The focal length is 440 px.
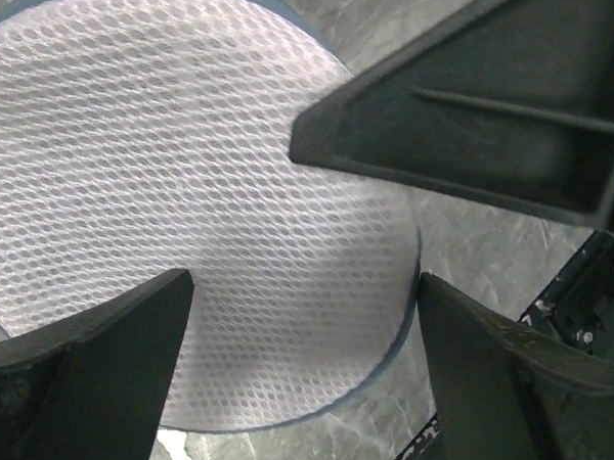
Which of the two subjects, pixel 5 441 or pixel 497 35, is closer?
pixel 5 441

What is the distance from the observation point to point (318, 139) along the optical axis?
11.7cm

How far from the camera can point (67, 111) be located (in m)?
0.137

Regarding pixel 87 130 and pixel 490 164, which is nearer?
pixel 490 164

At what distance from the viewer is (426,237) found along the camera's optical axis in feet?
1.098

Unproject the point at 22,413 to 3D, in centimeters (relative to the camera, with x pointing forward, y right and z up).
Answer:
(6.9, -4.4, -2.8)

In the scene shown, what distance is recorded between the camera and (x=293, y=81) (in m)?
0.123

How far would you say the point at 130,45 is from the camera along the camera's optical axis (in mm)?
125

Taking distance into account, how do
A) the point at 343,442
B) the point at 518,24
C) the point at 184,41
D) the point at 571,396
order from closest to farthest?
the point at 571,396
the point at 518,24
the point at 184,41
the point at 343,442

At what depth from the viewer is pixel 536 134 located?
109 millimetres

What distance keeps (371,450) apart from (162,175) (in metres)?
0.270

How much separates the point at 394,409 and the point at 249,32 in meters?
0.289

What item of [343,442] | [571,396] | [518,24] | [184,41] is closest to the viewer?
[571,396]

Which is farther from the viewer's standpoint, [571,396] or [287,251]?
[287,251]

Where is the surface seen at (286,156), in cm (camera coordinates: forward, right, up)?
(13.1, -0.6, 2.2)

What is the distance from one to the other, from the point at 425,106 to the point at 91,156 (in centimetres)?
10.3

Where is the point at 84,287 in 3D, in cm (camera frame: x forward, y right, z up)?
(15.6, -7.8, -2.0)

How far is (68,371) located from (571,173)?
121 millimetres

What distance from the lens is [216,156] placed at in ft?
0.441

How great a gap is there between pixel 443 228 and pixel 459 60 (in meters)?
0.246

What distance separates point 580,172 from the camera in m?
0.106

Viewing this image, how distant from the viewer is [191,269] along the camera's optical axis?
0.149m

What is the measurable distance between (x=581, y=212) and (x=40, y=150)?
157 mm
